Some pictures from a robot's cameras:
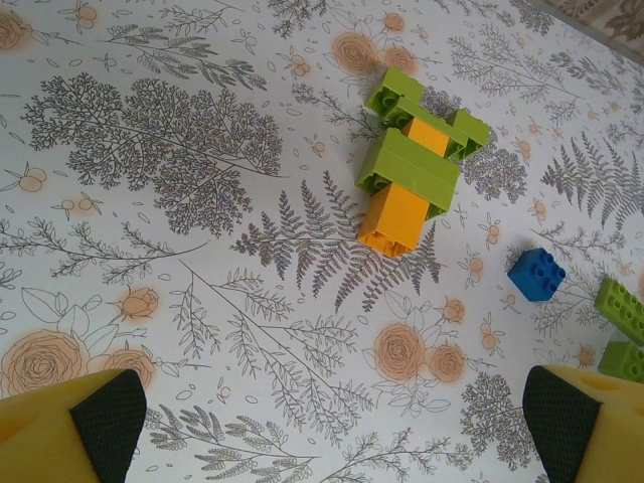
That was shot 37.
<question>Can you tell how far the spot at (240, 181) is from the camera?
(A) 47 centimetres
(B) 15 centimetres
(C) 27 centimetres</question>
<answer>C</answer>
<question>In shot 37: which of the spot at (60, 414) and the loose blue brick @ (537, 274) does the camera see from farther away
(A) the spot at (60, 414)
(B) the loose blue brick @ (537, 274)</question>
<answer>B</answer>
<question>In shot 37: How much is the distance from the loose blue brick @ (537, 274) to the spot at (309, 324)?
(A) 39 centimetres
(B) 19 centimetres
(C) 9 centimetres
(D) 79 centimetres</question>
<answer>B</answer>
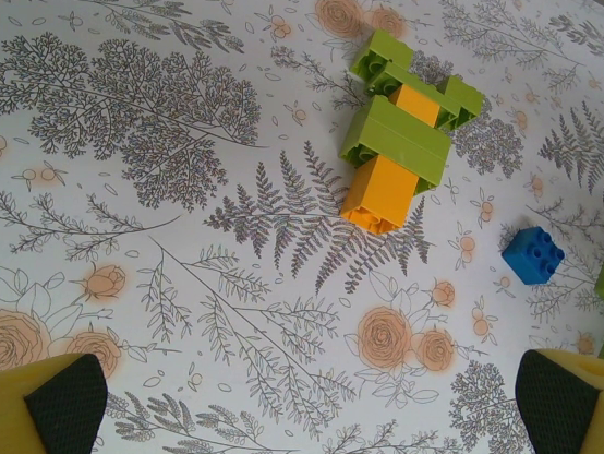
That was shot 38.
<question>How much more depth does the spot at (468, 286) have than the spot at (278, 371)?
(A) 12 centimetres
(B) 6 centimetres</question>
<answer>B</answer>
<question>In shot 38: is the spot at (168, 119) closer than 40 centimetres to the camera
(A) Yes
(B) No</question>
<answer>A</answer>
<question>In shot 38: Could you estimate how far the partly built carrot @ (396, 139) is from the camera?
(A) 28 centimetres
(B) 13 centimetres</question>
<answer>A</answer>
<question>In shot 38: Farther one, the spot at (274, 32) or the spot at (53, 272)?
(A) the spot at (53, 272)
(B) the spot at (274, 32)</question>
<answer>B</answer>
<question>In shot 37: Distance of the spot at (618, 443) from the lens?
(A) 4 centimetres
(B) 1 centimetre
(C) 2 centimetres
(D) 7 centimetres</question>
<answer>D</answer>
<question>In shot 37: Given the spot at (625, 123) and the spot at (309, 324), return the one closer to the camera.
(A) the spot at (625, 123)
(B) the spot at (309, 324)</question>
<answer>B</answer>
